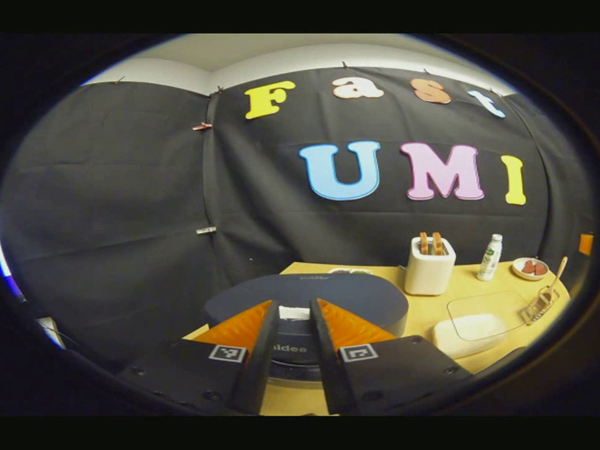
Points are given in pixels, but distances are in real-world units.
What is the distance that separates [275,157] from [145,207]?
67.7 centimetres

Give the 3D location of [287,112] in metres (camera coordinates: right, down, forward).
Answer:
(-0.058, -0.625, 0.828)

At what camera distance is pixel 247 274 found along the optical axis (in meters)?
1.039

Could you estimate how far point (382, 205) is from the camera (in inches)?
30.10

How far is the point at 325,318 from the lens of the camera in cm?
11.5

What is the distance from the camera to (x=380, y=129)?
70.6 centimetres

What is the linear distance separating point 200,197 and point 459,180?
1.258 m

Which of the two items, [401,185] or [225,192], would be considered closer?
[401,185]

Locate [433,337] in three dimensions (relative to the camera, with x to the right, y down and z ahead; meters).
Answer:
(0.301, 0.281, 0.302)

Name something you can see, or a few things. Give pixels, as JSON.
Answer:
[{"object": "wooden spoon", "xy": [555, 282]}, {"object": "chopstick holder", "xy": [542, 303]}, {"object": "dark rice cooker", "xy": [306, 294]}]

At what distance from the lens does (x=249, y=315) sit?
0.116 metres

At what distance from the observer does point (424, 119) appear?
609mm

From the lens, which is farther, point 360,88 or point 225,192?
point 225,192

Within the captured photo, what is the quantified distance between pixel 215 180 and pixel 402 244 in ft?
3.244

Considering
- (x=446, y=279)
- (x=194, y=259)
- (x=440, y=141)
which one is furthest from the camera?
(x=194, y=259)

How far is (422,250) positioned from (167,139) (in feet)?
3.982

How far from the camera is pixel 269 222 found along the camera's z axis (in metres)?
0.934

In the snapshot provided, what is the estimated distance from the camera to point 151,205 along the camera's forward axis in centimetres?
73.8
